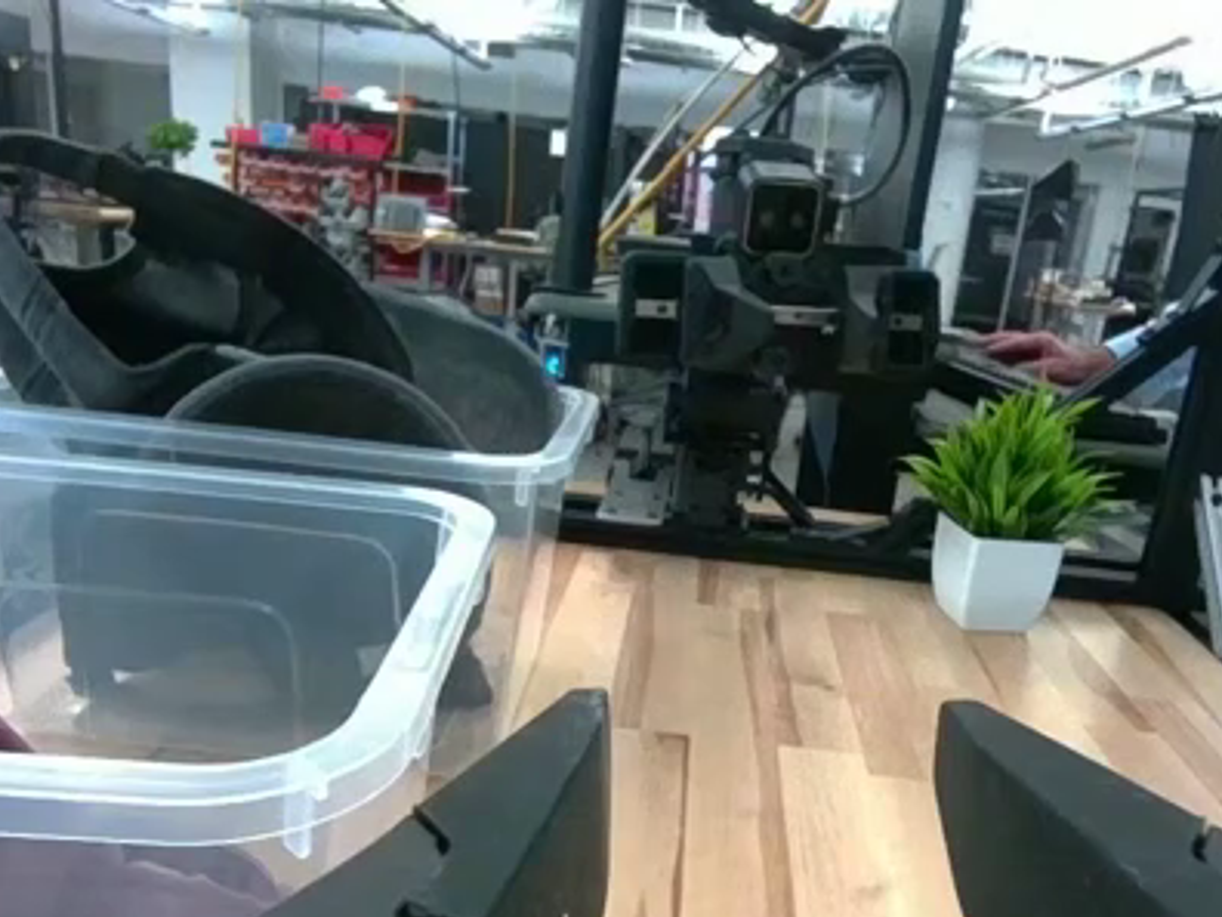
<question>What's the minimum gripper opening that fits around the small green plant at (1007, 477)?</question>
<answer>9.6cm</answer>
<question>What's the camera depth reading for the small green plant at (1007, 477)?</question>
<answer>65.3cm</answer>
